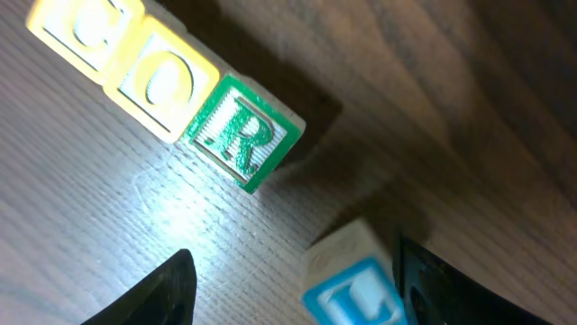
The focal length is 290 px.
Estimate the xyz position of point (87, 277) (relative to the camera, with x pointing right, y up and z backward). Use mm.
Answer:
(-101, -59, -147)

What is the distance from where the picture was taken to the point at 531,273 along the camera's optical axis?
12.2cm

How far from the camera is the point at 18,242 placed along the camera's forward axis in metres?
0.147

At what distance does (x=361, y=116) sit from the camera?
117 millimetres

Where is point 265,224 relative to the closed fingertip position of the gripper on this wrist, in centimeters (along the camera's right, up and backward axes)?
(-0.9, 0.7, -3.6)

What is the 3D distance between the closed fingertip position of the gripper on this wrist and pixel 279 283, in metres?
0.047

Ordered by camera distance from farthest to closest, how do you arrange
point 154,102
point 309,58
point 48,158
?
point 48,158 → point 309,58 → point 154,102

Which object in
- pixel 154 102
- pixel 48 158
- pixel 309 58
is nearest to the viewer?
pixel 154 102

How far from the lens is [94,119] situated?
0.129 m

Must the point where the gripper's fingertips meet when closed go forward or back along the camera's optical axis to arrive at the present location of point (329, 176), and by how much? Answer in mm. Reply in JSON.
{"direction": "forward", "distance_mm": 28}

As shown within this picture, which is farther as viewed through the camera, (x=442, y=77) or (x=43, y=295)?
(x=43, y=295)

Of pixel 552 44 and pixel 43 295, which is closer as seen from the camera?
pixel 552 44

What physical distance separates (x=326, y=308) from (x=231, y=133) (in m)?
0.069

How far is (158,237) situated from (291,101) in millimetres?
89

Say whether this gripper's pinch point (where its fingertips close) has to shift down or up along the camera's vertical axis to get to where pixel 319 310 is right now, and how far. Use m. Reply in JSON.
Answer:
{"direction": "down", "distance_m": 0.018}

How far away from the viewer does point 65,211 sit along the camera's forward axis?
0.141m

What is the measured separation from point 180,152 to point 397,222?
0.322 feet

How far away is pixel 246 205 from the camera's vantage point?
13.0 centimetres

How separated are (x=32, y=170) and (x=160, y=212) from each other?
6.6 centimetres

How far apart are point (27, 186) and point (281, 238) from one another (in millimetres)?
126

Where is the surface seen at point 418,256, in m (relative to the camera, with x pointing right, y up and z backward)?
(0.036, -0.026, -0.078)

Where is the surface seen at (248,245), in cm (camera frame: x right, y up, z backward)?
(-1.7, -3.8, -13.4)

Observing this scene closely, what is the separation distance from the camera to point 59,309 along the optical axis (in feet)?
0.503

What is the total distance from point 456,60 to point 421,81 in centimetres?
1.4

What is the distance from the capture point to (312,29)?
112mm

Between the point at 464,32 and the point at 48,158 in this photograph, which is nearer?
the point at 464,32

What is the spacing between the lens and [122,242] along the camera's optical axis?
0.462 feet
